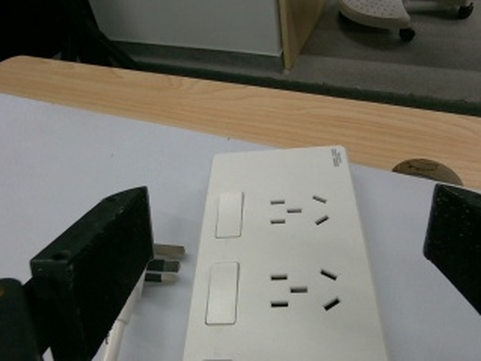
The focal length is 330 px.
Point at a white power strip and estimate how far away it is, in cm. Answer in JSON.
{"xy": [284, 271], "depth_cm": 15.8}
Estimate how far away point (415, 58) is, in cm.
141.2
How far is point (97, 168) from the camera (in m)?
0.258
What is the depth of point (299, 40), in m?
1.506
